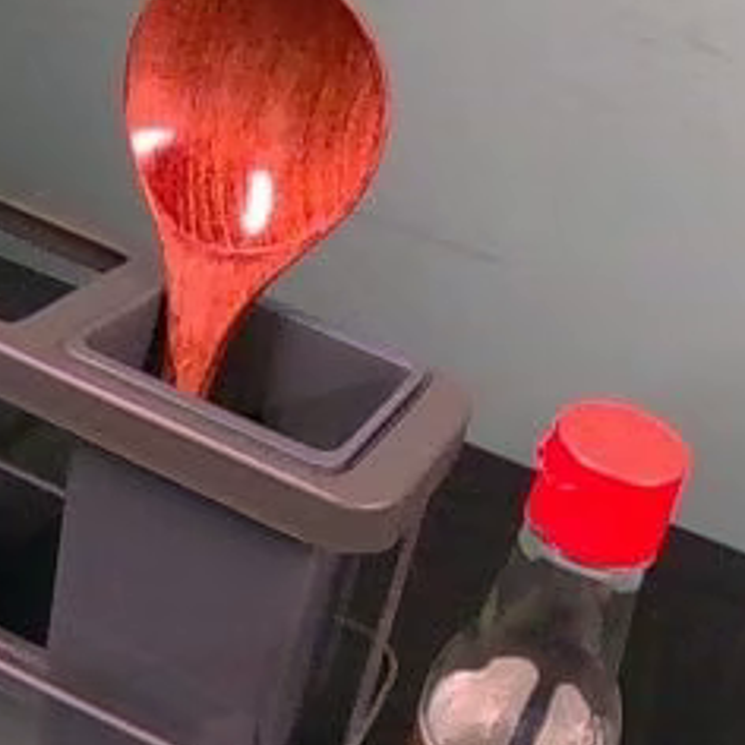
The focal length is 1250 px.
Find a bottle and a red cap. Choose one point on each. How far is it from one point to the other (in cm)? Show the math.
Bottle: pixel (516, 718), depth ≈ 28.0 cm
Red cap: pixel (613, 462), depth ≈ 25.8 cm
Gap in the image plane ≈ 6.4 cm
Depth gap = 28.0 − 25.8 = 2.2 cm
Total distance = √(gap in the image plane² + depth gap²) = √(6.4² + 2.2²) = 6.8 cm
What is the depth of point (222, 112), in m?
0.281
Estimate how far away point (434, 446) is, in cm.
25.9
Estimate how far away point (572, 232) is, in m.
0.845
